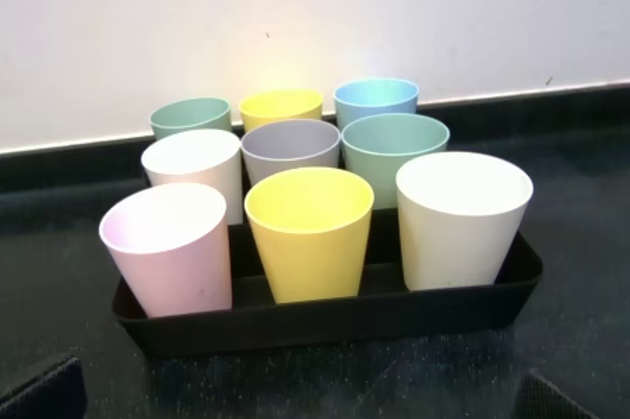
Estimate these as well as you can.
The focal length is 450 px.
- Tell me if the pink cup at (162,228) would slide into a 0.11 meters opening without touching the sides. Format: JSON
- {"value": true}
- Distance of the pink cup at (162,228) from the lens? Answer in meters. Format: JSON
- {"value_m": 0.289}
